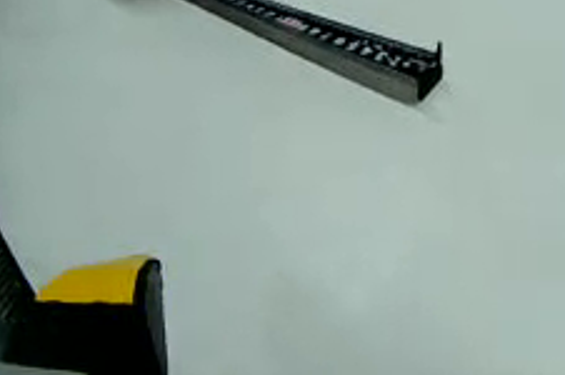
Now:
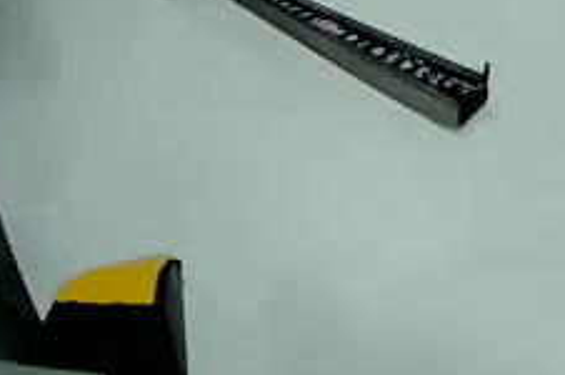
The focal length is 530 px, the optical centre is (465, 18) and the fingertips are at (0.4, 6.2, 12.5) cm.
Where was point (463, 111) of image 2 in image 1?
[421, 88]
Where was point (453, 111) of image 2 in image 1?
[413, 89]
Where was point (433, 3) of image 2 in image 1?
out of view
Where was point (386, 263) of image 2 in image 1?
[362, 250]
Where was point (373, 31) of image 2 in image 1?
[333, 23]
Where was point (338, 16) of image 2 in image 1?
[300, 12]
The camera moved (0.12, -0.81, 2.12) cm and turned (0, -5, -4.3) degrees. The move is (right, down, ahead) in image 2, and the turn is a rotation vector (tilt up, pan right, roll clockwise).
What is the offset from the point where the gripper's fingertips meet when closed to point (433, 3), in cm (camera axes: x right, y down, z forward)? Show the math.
In image 1: out of view, so can't triangulate
Estimated depth ≈ 33.1 cm
Right of the camera = (x − centre x) × depth ÷ focal length = (433 − 465) × 33.1 ÷ 530 = -2.0 cm
Down from the camera = (y − centre y) × depth ÷ focal length = (3 − 18) × 33.1 ÷ 530 = -0.9 cm
Offset = (right, down, depth) − fingertips = (-2.0, -0.9, 33.1) − (0.4, 6.2, 12.5) = (-2.4, -7.1, 20.6) cm
Is that point where the fingertips would close? no
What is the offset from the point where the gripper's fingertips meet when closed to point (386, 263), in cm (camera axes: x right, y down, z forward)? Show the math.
In image 1: (362, 250)
Lens distortion: too large to triangulate
Estimated depth ≈ 19.2 cm
Right of the camera ≈ -3.1 cm
Down from the camera ≈ 9.7 cm
Offset = (right, down, depth) − fingertips = (-3.1, 9.7, 19.2) − (0.4, 6.2, 12.5) = (-3.5, 3.5, 6.7) cm
Is that point where the fingertips would close? no
